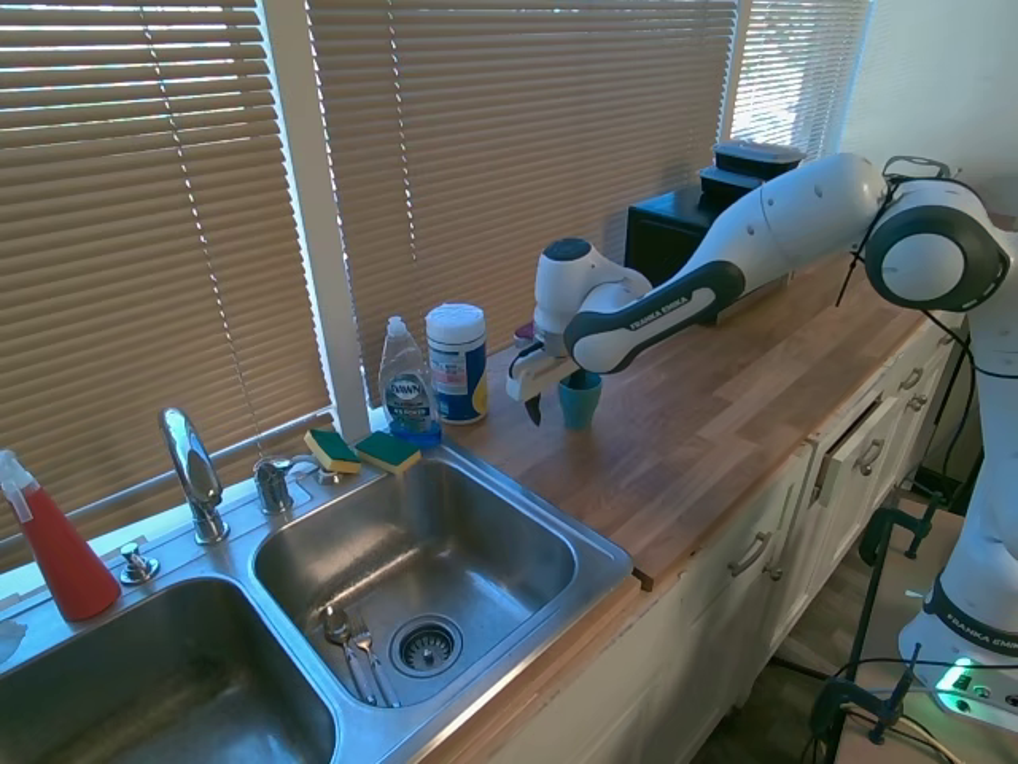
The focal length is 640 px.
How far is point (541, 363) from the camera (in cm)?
101.8
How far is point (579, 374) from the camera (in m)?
1.131
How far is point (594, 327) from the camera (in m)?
0.849
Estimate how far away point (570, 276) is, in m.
0.909
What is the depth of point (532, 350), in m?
1.006
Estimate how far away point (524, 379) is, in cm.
101.2
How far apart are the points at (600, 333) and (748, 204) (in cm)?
23.5
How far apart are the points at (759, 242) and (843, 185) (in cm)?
10.2
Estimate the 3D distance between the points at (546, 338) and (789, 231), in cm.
39.1
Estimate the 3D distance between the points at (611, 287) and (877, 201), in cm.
33.9
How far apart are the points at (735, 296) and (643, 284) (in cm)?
17.9
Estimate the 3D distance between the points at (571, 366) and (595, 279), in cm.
20.6
